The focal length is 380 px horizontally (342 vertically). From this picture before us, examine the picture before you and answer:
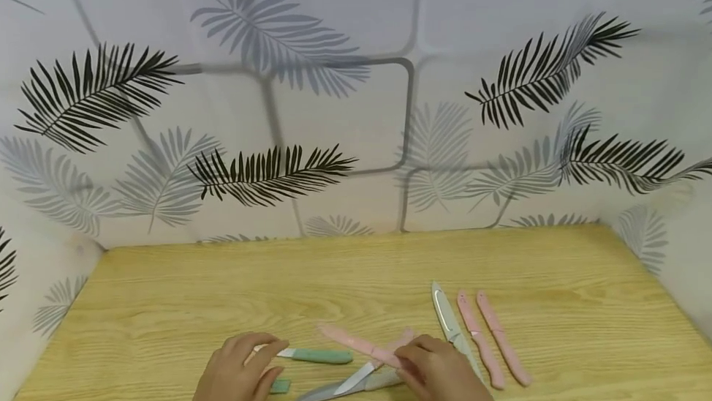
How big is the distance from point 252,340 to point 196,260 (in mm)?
331

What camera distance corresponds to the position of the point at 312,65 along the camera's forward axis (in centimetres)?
47.0

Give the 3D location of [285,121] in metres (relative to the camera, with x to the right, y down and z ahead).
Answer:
(-0.100, -0.123, 0.531)

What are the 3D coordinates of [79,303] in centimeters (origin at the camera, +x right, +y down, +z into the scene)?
(-48.0, 19.8, 64.1)

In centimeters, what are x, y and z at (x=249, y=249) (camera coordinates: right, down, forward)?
(-21.0, 10.6, 73.4)

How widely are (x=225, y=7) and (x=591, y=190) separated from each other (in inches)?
26.05

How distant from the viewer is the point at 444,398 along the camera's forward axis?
1.273ft

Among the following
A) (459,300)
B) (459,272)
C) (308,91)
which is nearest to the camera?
(308,91)

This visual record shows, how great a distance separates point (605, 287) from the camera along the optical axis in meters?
0.642

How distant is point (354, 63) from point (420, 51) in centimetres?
8.5

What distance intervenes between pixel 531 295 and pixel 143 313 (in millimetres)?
642

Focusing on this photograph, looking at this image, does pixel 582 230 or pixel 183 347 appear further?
pixel 582 230

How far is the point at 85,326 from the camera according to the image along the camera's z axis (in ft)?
1.959

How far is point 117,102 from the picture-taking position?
0.501 metres

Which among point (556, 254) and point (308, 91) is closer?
point (308, 91)

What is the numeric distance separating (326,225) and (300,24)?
398 mm

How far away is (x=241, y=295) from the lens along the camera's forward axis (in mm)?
641

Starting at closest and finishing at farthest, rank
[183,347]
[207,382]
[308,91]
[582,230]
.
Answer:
[207,382], [308,91], [183,347], [582,230]

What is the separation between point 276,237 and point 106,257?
33.0 cm

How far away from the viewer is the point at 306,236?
2.480 ft

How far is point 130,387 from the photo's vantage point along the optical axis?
519 millimetres

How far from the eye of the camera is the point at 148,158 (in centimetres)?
57.0

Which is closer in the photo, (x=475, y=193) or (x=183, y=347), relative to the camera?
(x=183, y=347)
